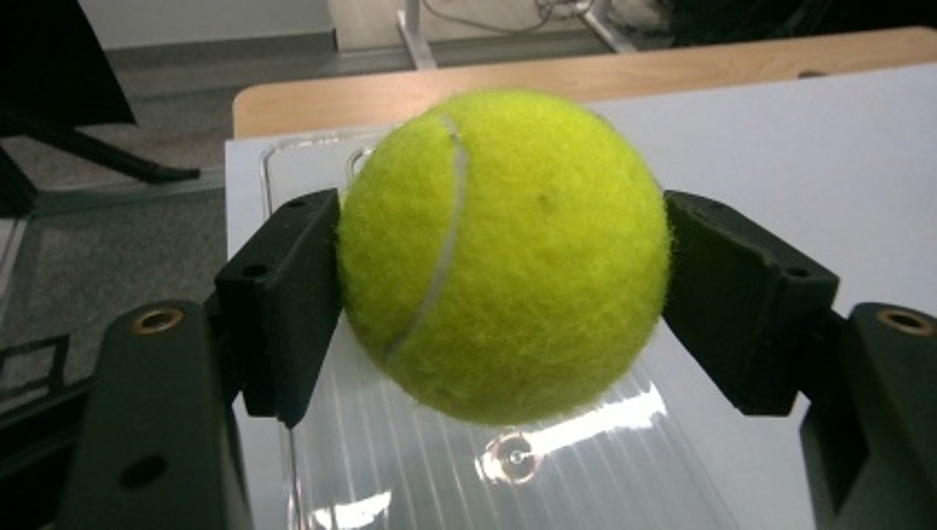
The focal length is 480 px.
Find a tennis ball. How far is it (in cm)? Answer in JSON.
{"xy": [504, 235], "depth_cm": 6.4}
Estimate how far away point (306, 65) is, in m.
1.593
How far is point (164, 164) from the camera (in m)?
1.235
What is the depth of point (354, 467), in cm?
19.0
